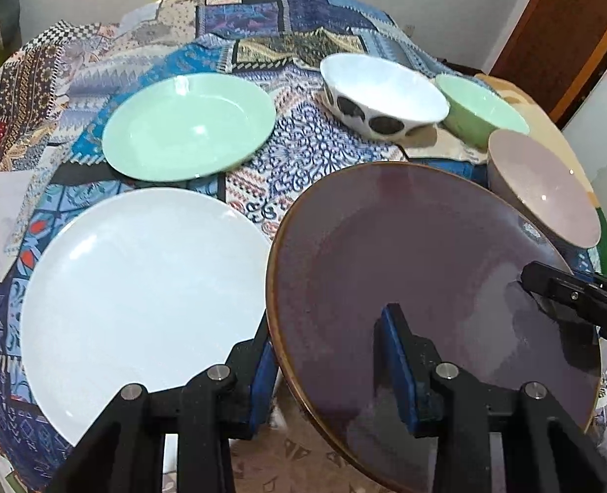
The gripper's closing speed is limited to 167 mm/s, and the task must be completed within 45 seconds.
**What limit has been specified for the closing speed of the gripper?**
167 mm/s

**Along the viewing direction, how far away is the colourful patchwork cloth located at <284, 18> in inches? Number only.**
19.6

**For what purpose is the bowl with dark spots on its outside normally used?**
It is normally used for holding or serving food.

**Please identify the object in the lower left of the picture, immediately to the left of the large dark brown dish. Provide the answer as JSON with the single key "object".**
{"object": "white plate"}

**Is the round pale green plate located at <185, 125> nearer than 5 inches to the camera or not?**
nope

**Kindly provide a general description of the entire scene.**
Several plates and bowls in white, pale green, dusky pink and dark brown are arranged on a surface covered with a patterned patchwork cloth. Black gripper fingers with blue pads extend into the foreground, near the large dark brown dish. A pale wall and a brown wooden panel are visible in the background.

**Report the depth value at the big round white plate located at <136, 303>. Use inches. Number only.**
6.9

